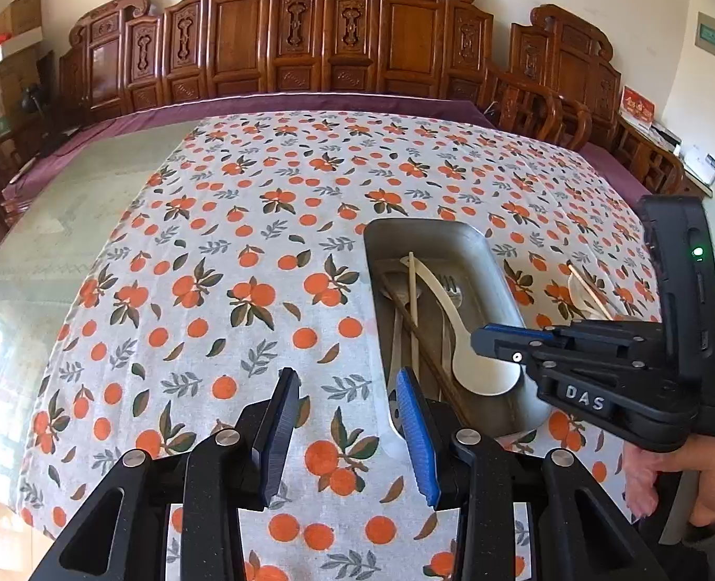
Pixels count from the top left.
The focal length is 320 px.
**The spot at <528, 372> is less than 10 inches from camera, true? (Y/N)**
Y

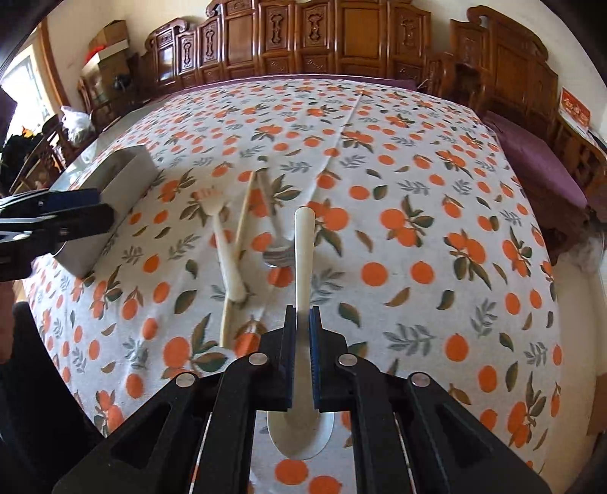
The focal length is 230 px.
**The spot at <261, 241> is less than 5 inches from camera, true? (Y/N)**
N

